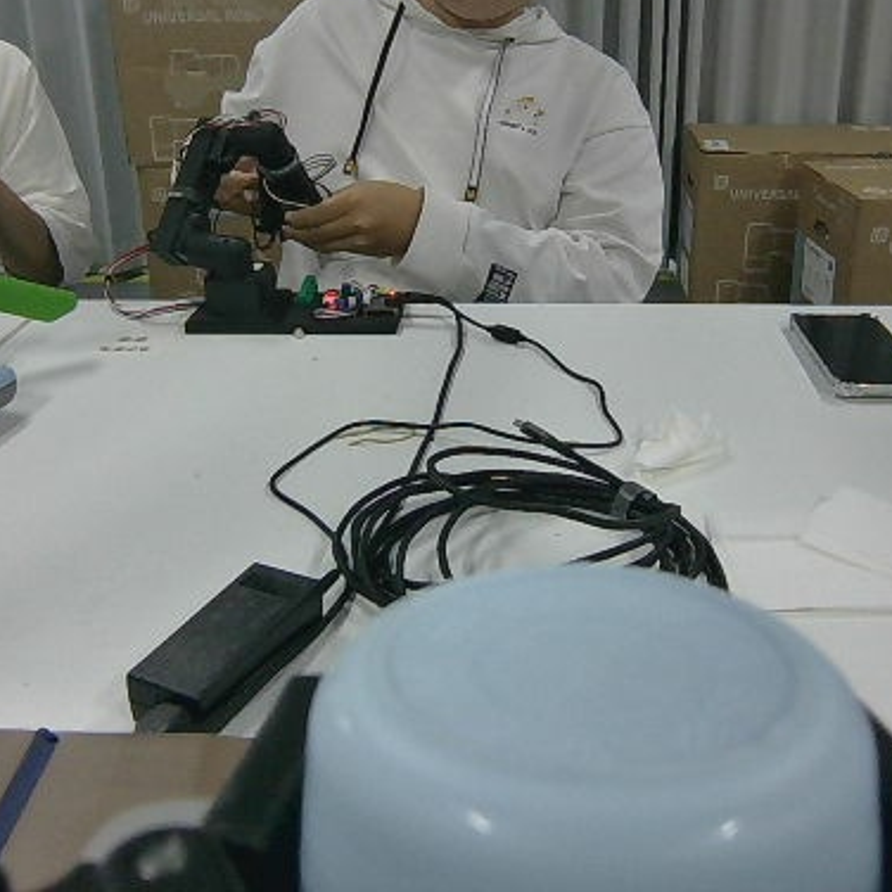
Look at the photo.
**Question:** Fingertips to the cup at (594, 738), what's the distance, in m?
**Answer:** 0.053 m

